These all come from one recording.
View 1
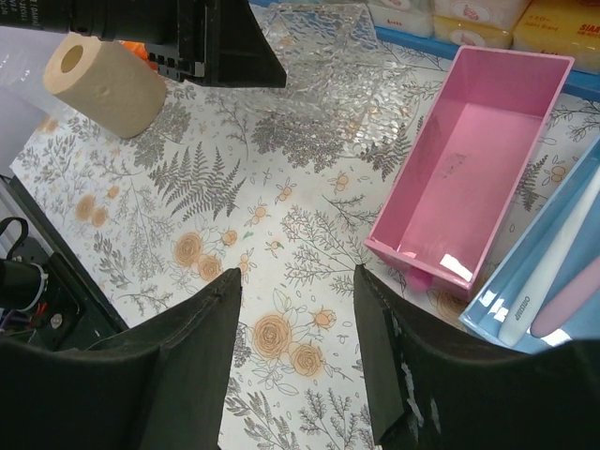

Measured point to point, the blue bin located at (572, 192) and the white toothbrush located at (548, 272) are 54 mm apart.
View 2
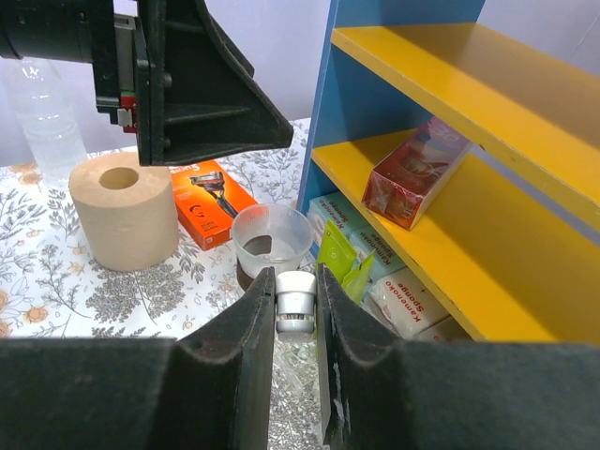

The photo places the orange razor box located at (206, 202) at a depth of 520 mm.
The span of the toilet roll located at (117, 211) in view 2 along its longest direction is 143 mm.
